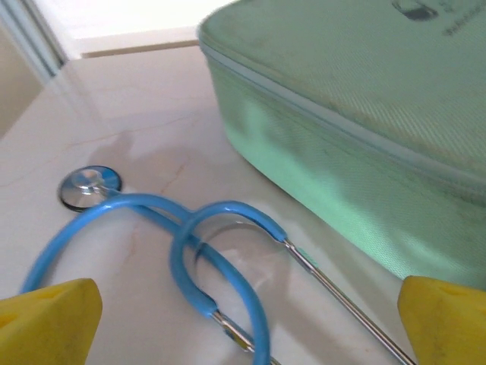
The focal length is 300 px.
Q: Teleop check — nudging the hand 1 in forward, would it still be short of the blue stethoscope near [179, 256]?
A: yep
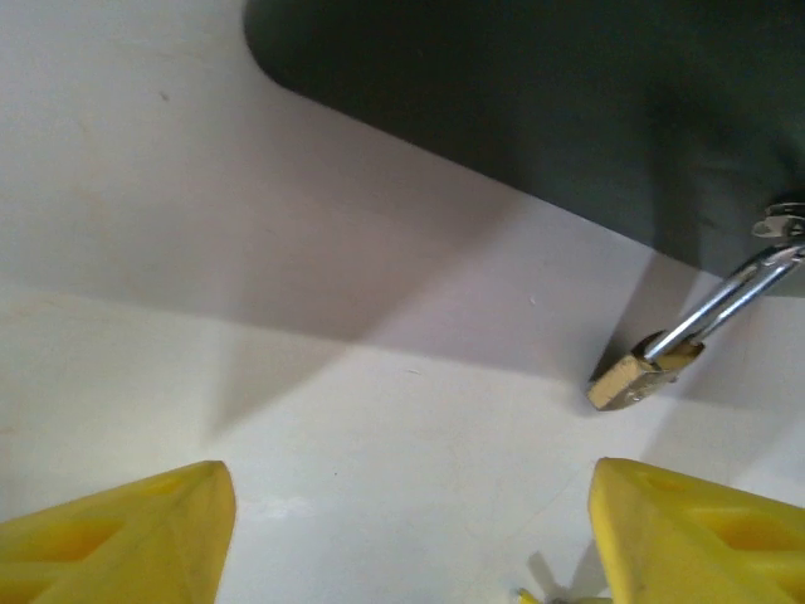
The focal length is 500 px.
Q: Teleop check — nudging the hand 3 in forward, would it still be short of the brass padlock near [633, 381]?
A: nope
